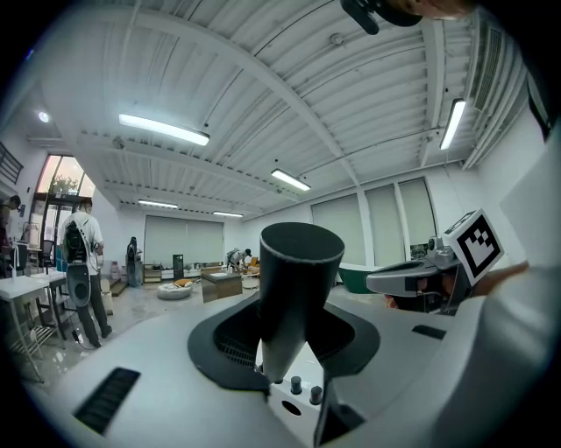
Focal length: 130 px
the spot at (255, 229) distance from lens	6.25 m.
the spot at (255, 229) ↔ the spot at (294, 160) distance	4.27 m.
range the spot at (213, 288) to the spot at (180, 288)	1.70 m.
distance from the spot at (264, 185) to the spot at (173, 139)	2.22 m.
